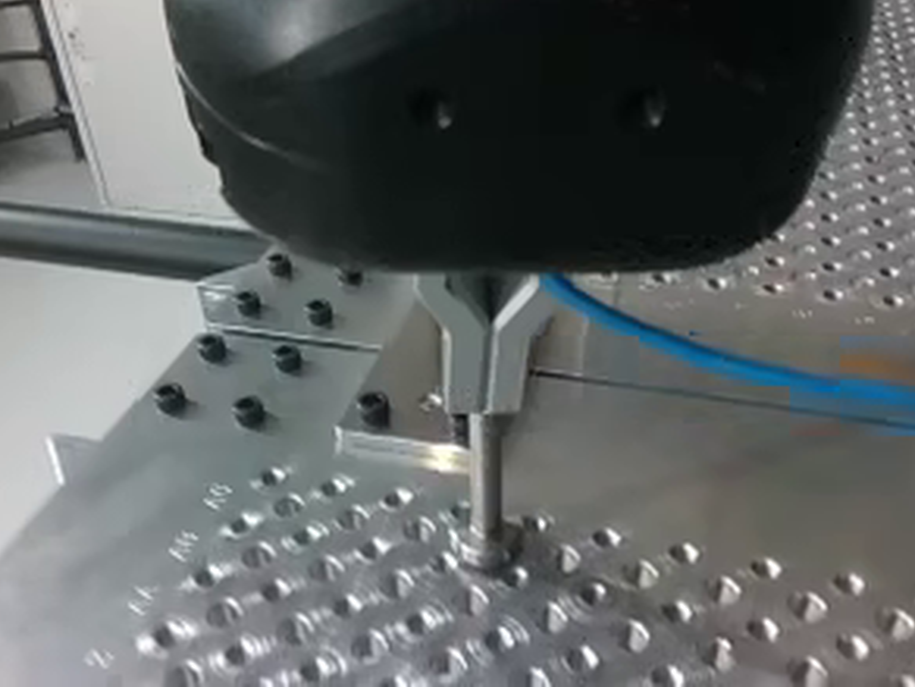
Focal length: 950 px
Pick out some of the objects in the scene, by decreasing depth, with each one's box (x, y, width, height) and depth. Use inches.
- metal plate: [197, 257, 217, 94]; 14.1 in
- black socket head screw: [307, 298, 25, 31]; 13.8 in
- black socket head screw: [197, 333, 32, 31]; 13.3 in
- black socket head screw: [154, 383, 34, 31]; 12.4 in
- black socket head screw: [232, 395, 34, 35]; 12.1 in
- black socket head screw: [357, 392, 35, 38]; 11.6 in

